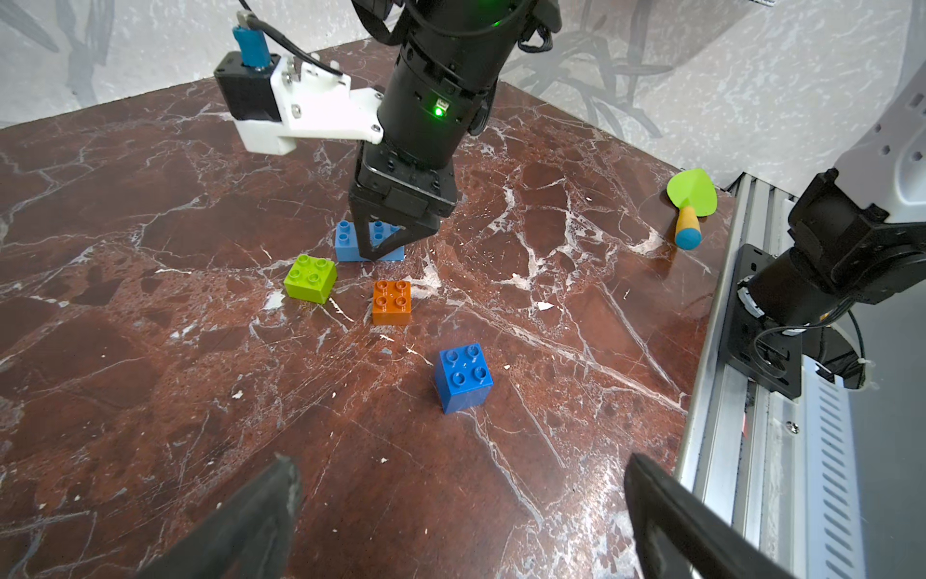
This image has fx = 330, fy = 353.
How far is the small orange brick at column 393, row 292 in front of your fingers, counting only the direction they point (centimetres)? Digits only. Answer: 18.8
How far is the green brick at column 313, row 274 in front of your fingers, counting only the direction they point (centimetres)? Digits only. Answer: 18.8
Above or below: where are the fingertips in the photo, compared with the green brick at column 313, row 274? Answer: below
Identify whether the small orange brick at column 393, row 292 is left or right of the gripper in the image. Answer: left
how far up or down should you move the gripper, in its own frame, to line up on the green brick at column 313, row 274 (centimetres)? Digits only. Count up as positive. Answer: -2.7
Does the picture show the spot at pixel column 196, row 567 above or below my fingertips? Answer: below
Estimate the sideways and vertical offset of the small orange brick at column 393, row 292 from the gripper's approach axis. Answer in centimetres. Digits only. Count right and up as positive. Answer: -5.9, -4.3
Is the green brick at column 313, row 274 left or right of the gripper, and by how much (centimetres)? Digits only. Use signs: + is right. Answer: -12.5
